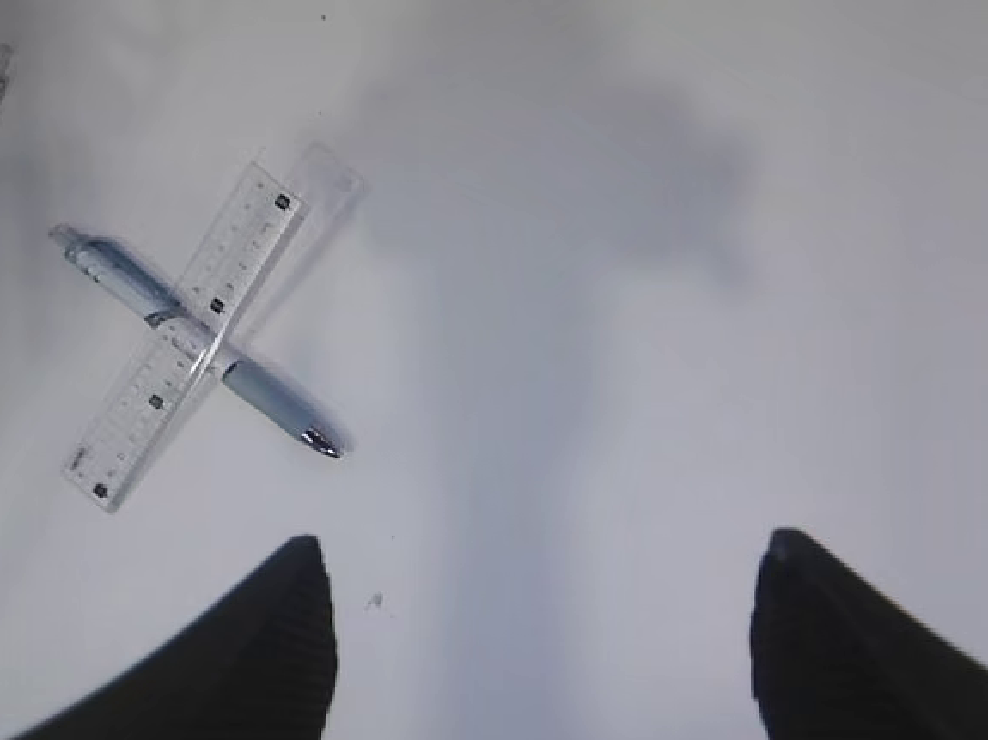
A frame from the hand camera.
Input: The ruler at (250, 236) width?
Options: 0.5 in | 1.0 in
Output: 1.0 in
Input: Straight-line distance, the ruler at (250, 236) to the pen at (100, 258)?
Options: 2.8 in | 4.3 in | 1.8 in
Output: 2.8 in
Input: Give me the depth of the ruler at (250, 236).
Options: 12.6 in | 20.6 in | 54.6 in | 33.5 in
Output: 12.6 in
